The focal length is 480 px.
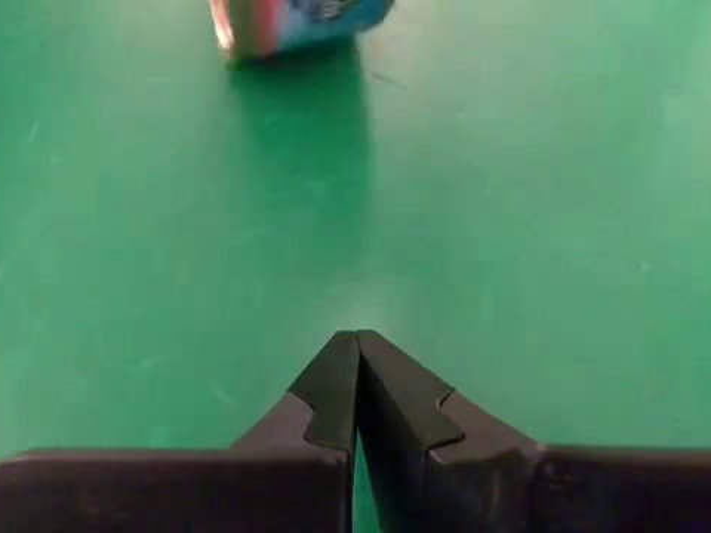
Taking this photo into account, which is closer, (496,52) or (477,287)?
(477,287)

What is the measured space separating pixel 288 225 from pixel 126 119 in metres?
0.06

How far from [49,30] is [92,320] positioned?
10.6 cm

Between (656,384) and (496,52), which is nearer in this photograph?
(656,384)

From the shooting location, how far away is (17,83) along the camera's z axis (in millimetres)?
141

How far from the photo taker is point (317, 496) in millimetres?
34

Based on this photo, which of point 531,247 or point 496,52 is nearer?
point 531,247

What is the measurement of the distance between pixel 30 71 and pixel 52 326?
8.8cm

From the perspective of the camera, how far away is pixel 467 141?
136 mm

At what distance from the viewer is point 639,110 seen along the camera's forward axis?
0.14 meters

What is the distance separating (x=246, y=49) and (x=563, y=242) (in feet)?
0.33

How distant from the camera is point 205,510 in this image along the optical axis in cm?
3.4

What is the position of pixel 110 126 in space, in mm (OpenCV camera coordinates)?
(-72, -41, 135)

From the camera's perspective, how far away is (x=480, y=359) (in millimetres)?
111

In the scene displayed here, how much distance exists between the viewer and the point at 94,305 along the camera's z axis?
0.11 m

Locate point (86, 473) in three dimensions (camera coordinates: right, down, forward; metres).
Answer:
(-0.019, 0.015, 0.032)

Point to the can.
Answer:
(299, 22)

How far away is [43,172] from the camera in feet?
0.42
